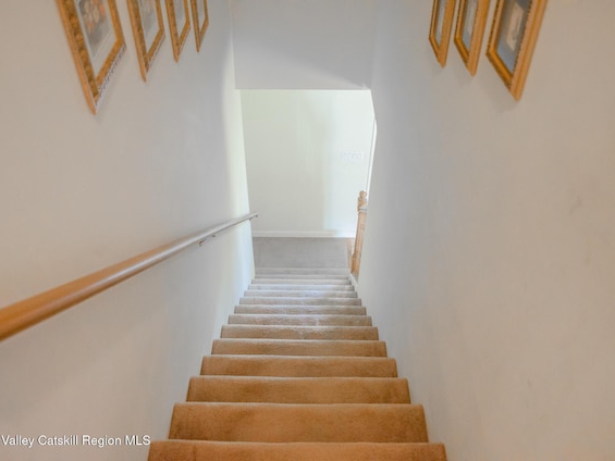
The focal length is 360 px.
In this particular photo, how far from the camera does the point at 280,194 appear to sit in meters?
6.38

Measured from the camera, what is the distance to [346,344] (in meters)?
2.30

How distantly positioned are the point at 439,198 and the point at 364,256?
2.18 m

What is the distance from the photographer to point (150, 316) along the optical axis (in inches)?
50.9

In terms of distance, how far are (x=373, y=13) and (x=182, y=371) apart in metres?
3.30

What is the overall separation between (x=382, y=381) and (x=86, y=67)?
1.76 m

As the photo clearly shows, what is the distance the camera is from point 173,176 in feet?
5.23

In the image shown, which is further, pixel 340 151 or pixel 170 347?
pixel 340 151

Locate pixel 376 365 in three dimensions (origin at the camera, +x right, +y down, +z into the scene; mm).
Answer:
(382, 758, 2006)

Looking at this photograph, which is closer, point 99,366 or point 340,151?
point 99,366

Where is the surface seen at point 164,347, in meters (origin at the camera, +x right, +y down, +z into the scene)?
(-0.58, 0.48, 1.44)

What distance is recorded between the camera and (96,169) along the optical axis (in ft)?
3.12

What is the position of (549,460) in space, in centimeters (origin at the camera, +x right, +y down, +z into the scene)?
(50, 48, 76)

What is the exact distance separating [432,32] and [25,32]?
1.59 metres

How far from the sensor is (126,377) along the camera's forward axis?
1.12 metres

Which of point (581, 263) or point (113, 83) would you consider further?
point (113, 83)

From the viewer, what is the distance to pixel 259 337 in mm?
2482

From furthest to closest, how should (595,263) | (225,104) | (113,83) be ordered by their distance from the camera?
1. (225,104)
2. (113,83)
3. (595,263)

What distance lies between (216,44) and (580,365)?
279 cm

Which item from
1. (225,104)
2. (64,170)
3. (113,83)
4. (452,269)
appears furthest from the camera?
(225,104)

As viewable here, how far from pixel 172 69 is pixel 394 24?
1.76 meters

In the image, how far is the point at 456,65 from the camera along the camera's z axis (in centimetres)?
136

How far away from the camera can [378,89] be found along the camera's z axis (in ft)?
10.4
